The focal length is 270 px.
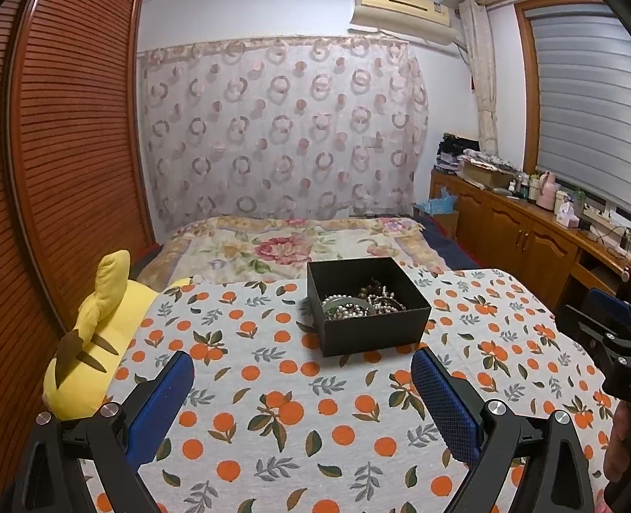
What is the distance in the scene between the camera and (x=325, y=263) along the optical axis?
38.2 cm

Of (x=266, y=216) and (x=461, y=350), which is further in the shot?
(x=266, y=216)

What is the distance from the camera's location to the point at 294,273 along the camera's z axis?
1.012 m

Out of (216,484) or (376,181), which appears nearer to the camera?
(216,484)

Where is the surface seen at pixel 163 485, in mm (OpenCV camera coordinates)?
(-128, 192, 140)

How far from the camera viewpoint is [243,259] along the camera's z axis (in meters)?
1.112

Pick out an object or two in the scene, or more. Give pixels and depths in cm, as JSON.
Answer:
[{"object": "black box", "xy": [368, 306], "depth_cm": 33.5}, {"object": "orange-print tablecloth", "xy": [286, 421], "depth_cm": 21.9}]

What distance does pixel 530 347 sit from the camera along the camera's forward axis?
28.8 cm

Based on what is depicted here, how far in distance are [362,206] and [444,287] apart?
6.251 ft

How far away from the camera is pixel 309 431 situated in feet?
0.691

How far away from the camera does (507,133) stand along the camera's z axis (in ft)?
5.272

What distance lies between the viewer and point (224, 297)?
398mm

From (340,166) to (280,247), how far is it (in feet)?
3.784

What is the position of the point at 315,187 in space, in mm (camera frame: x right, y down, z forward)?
(1, -558, 2154)

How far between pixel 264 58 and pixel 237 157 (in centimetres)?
83.9

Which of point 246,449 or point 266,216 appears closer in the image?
point 246,449

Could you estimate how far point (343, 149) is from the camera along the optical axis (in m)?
2.047

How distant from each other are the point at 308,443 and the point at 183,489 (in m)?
0.121
